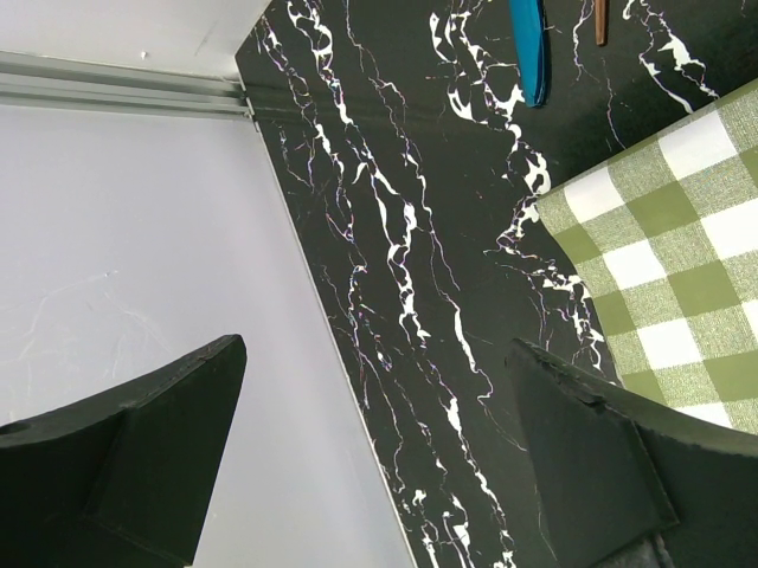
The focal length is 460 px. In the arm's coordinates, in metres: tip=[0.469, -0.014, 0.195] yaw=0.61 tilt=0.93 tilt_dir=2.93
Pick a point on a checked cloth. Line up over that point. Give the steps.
Checked cloth: pixel (656, 227)
Where the gripper would land: (573, 272)
Offset right in the picture ≈ 0.042 m
Offset up in the picture ≈ 0.030 m
Picture right, in the arm's axes = (cos(yaw), sin(yaw)) = (cos(0.61), sin(0.61)) = (0.820, 0.573)
Picture up, in the arm's axes = (-sin(yaw), cos(yaw)) = (-0.573, 0.820)
Move = offset right × picture right + offset up × picture up = 0.042 × (0.820, 0.573) + 0.030 × (-0.573, 0.820) = (0.017, 0.049) m
Target = tip + move = (0.469, -0.014) + (0.017, 0.049) = (0.486, 0.035) m
Length of the move = √(0.017² + 0.049²) = 0.052 m
Already lined up (within 0.02 m)? 0.052 ≥ 0.02, so no
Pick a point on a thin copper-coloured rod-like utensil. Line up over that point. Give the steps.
Thin copper-coloured rod-like utensil: pixel (604, 36)
Where the gripper would land: (573, 272)
Offset right in the picture ≈ 0.001 m
Offset up in the picture ≈ 0.130 m
Picture right, in the arm's axes = (cos(yaw), sin(yaw)) = (cos(0.61), sin(0.61)) = (0.820, 0.573)
Picture up, in the arm's axes = (-sin(yaw), cos(yaw)) = (-0.573, 0.820)
Move = offset right × picture right + offset up × picture up = 0.001 × (0.820, 0.573) + 0.130 × (-0.573, 0.820) = (-0.074, 0.107) m
Target = tip + move = (0.469, -0.014) + (-0.074, 0.107) = (0.395, 0.093) m
Length of the move = √((-0.074)² + 0.107²) = 0.130 m
Already lined up (within 0.02 m)? 0.130 ≥ 0.02, so no
